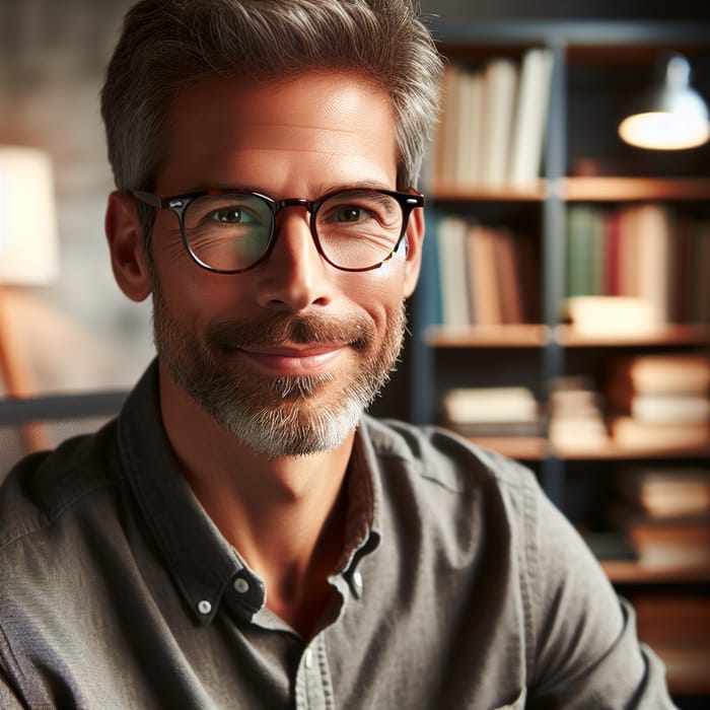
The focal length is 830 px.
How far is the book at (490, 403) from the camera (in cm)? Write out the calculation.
Edge pixels: (443, 406), (537, 404)
Actual size ≈ 32.4 cm
Size in the image = sqrt((537 - 443)^2 + (406 - 404)^2) = 94 px
Depth = focal length * actual size / size in the image = 830 * 32.4 / 94 = 286.1 cm
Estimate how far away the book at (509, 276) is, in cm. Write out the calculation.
Edge pixels: (503, 229), (514, 324)
Actual size ≈ 33.4 cm
Size in the image = sqrt((514 - 503)^2 + (324 - 229)^2) = 96 px
Depth = focal length * actual size / size in the image = 830 * 33.4 / 96 = 288.8 cm
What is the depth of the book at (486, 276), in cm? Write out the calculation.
Edge pixels: (477, 225), (487, 326)
Actual size ≈ 35.2 cm
Size in the image = sqrt((487 - 477)^2 + (326 - 225)^2) = 101 px
Depth = focal length * actual size / size in the image = 830 * 35.2 / 101 = 289.3 cm
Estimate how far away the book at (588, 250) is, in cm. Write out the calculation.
Edge pixels: (585, 205), (585, 295)
Actual size ≈ 31.1 cm
Size in the image = 295 - 205 = 90 px
Depth = focal length * actual size / size in the image = 830 * 31.1 / 90 = 286.8 cm
